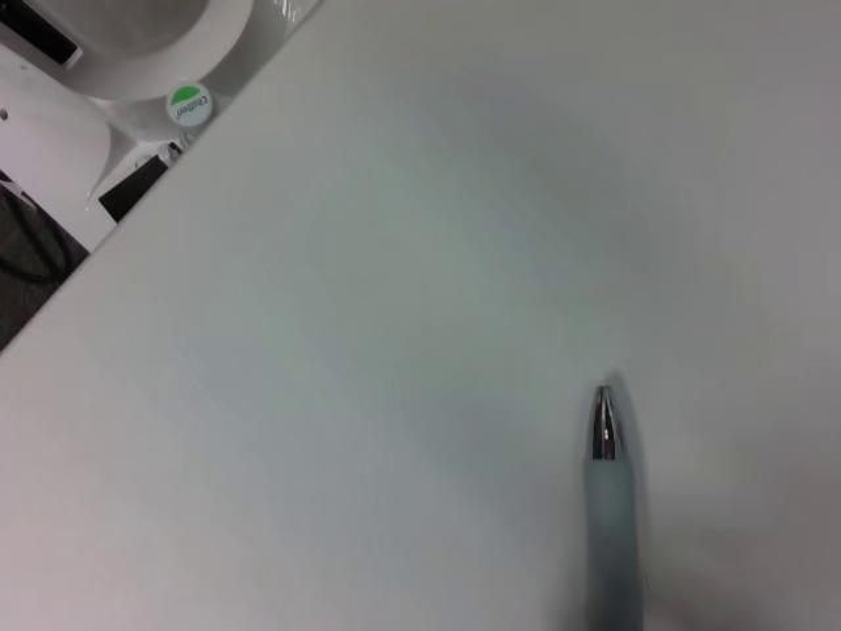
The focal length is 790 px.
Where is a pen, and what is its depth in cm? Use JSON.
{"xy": [614, 590], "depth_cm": 17.7}
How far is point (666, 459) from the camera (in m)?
0.183
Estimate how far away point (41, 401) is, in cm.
18.8
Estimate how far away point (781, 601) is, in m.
0.181
